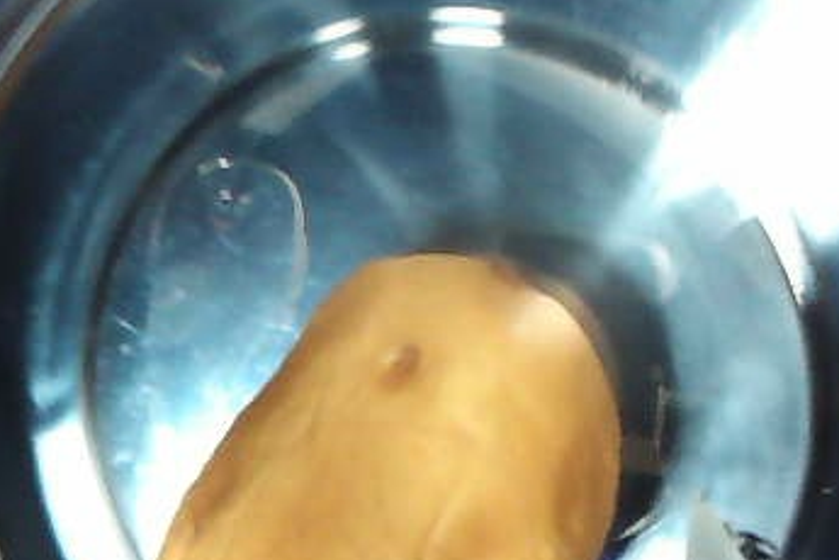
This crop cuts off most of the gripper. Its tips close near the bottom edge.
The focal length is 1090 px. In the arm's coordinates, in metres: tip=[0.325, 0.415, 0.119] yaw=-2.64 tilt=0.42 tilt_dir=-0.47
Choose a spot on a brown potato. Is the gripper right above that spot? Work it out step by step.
Brown potato: pixel (380, 539)
Spot straight below the gripper: (349, 551)
Gap right in the image ≈ 0.004 m
Gap up in the image ≈ 0.001 m
Image right, in the arm's axes = (cos(yaw), sin(yaw)) = (cos(-2.64), sin(-2.64)) = (-0.877, -0.481)
Image up, in the arm's axes = (-sin(yaw), cos(yaw)) = (0.481, -0.877)
Move = gap right × image right + gap up × image up = 0.004 × (-0.877, -0.481) + 0.001 × (0.481, -0.877) = (-0.003, -0.003) m
Target = tip + move = (0.325, 0.415) + (-0.003, -0.003) = (0.322, 0.412) m
Distance to move = √((-0.003)² + (-0.003)²) = 0.004 m
Lined up (within 0.02 m)? 0.004 < 0.02, so yes
